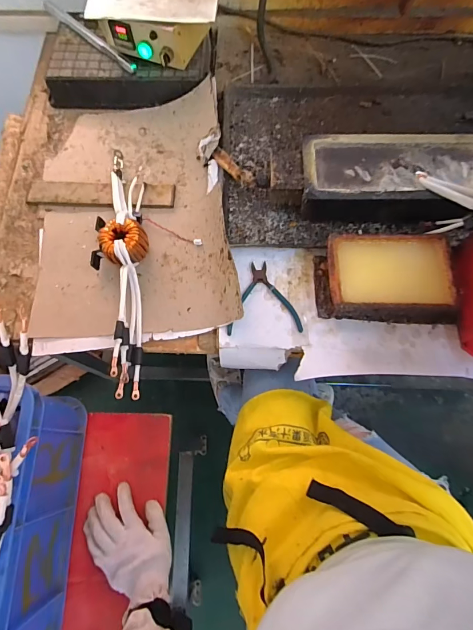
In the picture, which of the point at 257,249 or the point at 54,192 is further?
the point at 54,192

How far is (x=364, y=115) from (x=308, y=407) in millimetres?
635

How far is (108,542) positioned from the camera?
0.57 meters

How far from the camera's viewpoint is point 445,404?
1424mm

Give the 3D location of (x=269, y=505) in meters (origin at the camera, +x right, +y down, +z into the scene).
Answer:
(0.049, 0.277, 0.523)

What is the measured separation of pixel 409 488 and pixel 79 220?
750 mm

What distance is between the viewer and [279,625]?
0.26 metres

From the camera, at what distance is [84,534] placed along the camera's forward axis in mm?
591

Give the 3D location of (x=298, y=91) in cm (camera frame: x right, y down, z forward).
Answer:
(13.9, -50.2, 80.6)

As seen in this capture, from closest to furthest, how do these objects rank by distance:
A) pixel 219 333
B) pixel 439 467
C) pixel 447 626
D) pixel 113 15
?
pixel 447 626 → pixel 219 333 → pixel 113 15 → pixel 439 467

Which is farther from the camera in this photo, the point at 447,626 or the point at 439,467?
the point at 439,467

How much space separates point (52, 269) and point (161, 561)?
0.55m

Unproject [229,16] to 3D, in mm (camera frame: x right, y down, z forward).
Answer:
(-18, -735, 886)

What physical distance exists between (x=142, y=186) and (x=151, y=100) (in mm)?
244

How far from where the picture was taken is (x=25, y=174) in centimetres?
77.2

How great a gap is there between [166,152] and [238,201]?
21.5 centimetres

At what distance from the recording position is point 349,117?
786mm

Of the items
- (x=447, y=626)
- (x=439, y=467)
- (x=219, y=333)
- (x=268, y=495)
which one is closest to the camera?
(x=447, y=626)

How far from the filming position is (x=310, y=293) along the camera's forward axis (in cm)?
64.9

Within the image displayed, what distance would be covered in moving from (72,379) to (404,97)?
1.36 meters

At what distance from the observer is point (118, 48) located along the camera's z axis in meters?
0.79

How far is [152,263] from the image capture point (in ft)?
2.32

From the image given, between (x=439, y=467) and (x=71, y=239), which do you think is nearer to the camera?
(x=71, y=239)
